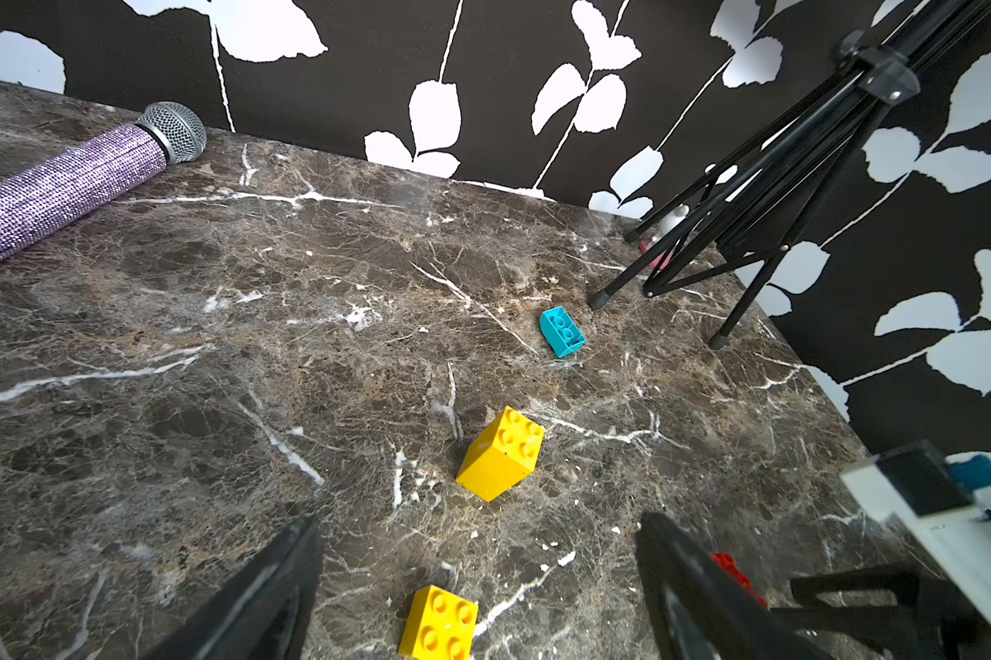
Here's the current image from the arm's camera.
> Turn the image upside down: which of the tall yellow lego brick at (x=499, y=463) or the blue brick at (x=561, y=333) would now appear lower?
the blue brick
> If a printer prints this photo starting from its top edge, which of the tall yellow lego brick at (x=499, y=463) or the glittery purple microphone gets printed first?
the glittery purple microphone
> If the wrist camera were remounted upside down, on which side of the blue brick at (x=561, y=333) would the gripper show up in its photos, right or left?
right
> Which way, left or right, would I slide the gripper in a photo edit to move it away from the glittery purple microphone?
right
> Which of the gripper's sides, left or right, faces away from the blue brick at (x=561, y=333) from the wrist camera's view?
left
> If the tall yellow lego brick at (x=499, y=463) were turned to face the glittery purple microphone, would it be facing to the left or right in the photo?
left
